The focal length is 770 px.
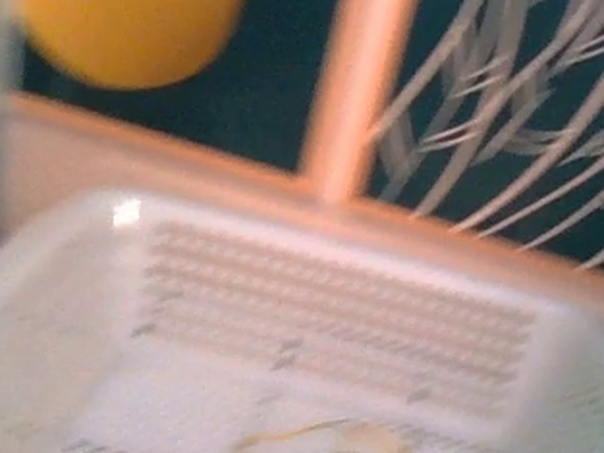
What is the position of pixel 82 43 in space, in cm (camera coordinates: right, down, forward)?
(-15.0, -12.5, 56.5)

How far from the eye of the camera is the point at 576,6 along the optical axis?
18.85 inches

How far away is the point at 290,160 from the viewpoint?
0.561 m

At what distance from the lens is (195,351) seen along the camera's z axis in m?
0.516

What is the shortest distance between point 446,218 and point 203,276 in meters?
0.177

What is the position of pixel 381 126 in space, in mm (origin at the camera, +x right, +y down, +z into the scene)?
(56, -69, 537)

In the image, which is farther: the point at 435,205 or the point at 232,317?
the point at 435,205

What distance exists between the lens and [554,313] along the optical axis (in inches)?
19.06

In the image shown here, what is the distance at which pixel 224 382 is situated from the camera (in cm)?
50.4

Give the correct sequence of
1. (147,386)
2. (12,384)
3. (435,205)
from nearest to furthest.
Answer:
(12,384)
(147,386)
(435,205)

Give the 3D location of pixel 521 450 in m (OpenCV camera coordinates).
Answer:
(0.144, 0.147, 0.480)

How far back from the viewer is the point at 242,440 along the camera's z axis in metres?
0.459

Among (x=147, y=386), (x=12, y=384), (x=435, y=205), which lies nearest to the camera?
(x=12, y=384)

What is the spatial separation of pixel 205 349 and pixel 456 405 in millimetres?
174

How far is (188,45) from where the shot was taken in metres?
0.548

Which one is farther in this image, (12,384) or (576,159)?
(576,159)

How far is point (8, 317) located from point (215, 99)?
0.231 meters

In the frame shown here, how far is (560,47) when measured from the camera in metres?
0.489

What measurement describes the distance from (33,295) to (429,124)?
0.274 metres

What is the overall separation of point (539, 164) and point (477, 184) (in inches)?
1.77

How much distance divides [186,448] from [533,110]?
31.0cm

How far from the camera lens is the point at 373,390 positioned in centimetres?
51.6

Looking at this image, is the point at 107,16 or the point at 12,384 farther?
the point at 107,16
